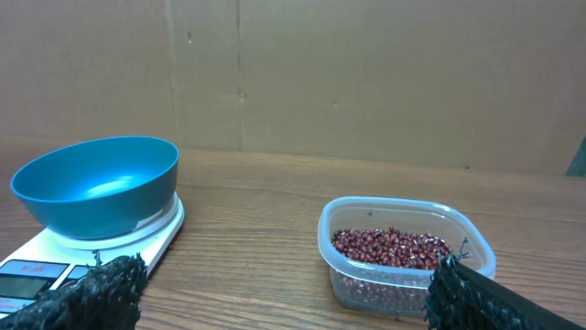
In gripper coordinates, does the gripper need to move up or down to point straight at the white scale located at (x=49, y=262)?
down
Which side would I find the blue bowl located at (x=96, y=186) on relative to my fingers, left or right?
left
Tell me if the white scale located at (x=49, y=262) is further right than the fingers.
nope
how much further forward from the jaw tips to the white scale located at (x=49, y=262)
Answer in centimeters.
16.6 centimeters
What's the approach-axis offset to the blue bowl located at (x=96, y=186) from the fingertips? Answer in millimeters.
278 millimeters
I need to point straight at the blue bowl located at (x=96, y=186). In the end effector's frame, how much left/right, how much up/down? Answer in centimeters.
left by 26.5 centimeters, then down by 12.4 centimeters
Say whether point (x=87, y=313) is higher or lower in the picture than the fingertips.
lower
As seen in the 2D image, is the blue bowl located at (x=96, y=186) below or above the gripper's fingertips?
above
